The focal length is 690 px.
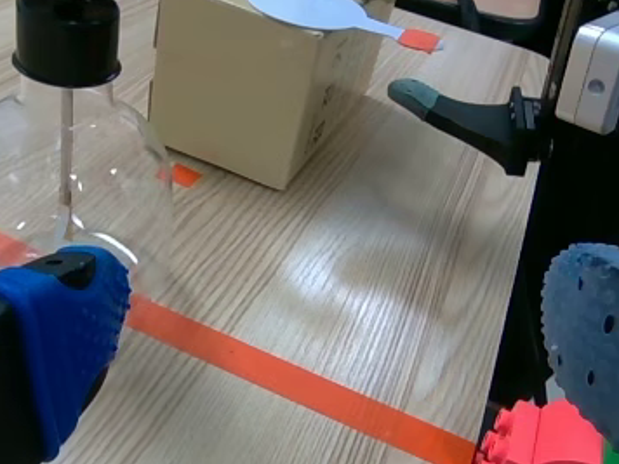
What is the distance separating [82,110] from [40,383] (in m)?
0.182

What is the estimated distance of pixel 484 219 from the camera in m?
0.446

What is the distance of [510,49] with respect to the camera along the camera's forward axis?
2.320 feet

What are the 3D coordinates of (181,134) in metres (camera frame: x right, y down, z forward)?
(-0.080, -0.060, 0.424)

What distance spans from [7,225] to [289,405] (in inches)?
5.47

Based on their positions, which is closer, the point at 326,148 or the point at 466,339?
the point at 466,339

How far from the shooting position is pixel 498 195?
1.555ft

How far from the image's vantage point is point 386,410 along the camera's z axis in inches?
12.05

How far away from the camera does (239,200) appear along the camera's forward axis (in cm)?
41.0

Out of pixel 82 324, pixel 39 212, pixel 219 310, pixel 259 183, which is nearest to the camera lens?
pixel 82 324

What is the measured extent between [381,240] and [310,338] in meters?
0.097

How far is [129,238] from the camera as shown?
289mm

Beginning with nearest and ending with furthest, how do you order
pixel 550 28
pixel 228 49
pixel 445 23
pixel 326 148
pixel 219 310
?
pixel 219 310 < pixel 228 49 < pixel 326 148 < pixel 445 23 < pixel 550 28

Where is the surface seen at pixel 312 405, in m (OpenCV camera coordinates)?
(0.001, 0.077, 0.300)

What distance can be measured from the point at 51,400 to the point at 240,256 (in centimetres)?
27.1

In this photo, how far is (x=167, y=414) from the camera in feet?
0.923

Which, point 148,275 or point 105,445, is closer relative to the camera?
point 105,445

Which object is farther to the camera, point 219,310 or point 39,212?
point 219,310

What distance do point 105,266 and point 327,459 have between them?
0.191 metres

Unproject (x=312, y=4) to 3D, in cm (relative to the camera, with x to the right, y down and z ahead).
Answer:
(0.1, -12.9, 39.1)

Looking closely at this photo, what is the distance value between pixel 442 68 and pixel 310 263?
328 millimetres

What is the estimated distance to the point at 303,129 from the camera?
0.404 metres

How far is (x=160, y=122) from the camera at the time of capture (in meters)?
0.424
